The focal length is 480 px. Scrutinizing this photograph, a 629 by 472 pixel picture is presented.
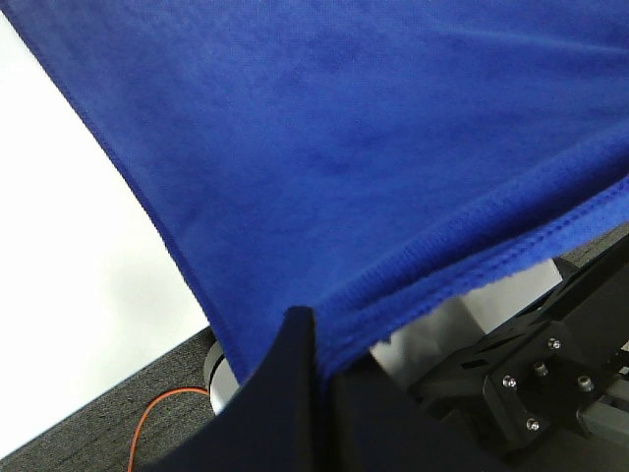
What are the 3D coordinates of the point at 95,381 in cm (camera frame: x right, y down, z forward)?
(-14.3, 11.0, 32.4)

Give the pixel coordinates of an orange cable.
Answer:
[144,416]

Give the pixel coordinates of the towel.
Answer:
[344,147]

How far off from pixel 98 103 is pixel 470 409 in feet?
1.22

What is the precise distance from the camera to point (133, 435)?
0.99 metres

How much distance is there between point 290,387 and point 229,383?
65.3cm

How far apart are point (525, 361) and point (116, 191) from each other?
1.072 ft

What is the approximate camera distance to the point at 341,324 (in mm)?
103

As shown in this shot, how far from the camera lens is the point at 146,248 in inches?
13.24

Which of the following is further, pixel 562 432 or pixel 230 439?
pixel 562 432

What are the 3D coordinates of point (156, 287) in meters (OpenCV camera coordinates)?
(-0.108, 0.051, 0.337)

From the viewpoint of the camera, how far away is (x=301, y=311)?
11.3 cm

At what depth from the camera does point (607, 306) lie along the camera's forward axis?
0.47m

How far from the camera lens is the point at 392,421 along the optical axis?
7.1 centimetres

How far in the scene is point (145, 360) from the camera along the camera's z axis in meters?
0.33

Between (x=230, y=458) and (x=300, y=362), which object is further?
(x=300, y=362)

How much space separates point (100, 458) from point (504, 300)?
2.780 ft

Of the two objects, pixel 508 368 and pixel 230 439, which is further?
pixel 508 368

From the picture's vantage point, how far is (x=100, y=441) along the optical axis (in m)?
0.98
